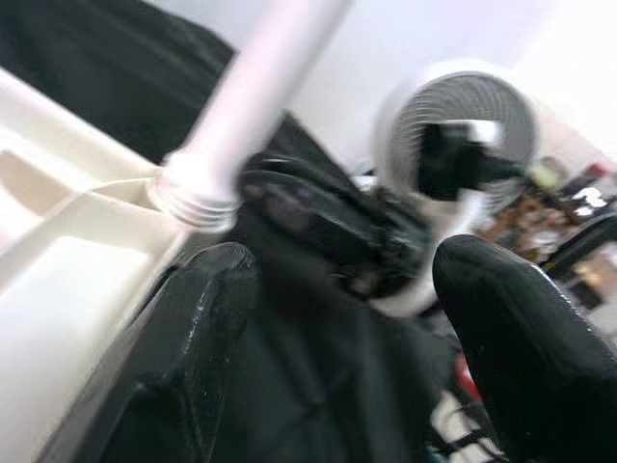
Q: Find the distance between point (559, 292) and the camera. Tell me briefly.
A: Looks like 0.067 m.
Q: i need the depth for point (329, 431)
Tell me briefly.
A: Approximately 0.213 m.
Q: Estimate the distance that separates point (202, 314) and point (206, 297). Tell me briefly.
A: 0.004 m or so.
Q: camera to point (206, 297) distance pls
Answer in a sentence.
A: Its depth is about 0.068 m.
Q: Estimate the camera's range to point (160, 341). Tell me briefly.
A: 0.059 m, roughly.
